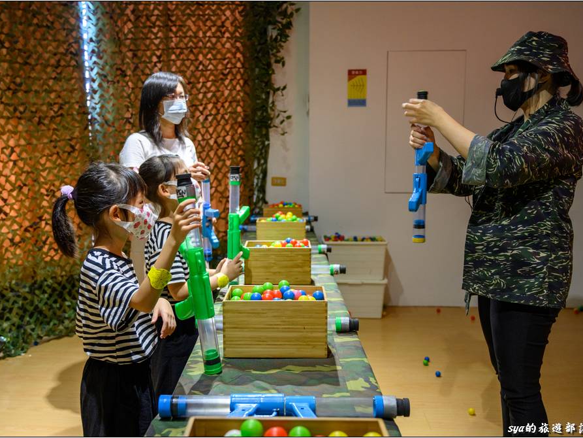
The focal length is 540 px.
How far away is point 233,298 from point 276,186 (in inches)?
133

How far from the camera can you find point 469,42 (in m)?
4.56

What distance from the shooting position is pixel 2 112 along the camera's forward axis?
139 inches

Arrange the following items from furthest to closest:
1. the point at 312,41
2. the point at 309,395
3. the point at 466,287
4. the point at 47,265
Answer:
1. the point at 312,41
2. the point at 47,265
3. the point at 466,287
4. the point at 309,395

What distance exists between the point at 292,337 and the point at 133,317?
0.44 m

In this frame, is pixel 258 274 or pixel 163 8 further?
pixel 163 8

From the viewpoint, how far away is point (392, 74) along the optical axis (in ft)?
15.2

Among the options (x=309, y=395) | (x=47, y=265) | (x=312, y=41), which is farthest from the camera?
(x=312, y=41)

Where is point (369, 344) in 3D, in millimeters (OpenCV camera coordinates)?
(560, 896, 3850)

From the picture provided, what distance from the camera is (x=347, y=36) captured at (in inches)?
182

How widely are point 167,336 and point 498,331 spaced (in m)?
1.12

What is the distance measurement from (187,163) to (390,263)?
8.91 ft

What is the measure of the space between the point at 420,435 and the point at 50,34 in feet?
11.6

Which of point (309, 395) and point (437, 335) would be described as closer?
point (309, 395)

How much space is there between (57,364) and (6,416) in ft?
2.31

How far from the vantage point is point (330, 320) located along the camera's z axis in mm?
1819

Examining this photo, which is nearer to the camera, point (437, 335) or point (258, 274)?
point (258, 274)

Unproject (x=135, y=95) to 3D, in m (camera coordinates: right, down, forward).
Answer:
(-1.25, -0.99, 4.27)

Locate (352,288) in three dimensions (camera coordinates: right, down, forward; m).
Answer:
(0.52, 0.59, 4.53)

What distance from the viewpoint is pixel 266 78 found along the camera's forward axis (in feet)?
15.6

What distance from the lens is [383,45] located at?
181 inches

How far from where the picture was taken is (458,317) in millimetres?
4533

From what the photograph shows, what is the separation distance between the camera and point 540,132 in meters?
1.62
